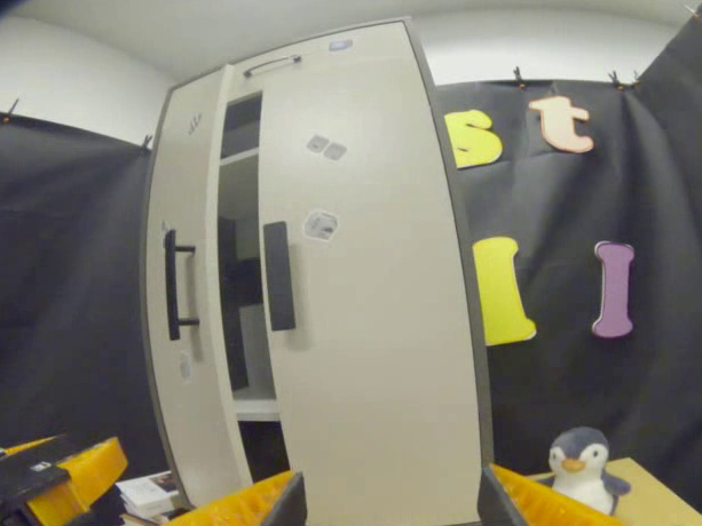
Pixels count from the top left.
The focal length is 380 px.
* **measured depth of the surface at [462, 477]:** 14.4 in
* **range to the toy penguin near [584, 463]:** 19.4 in
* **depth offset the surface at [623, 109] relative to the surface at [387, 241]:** 15.9 in
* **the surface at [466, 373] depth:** 15.7 in
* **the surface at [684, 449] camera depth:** 25.0 in
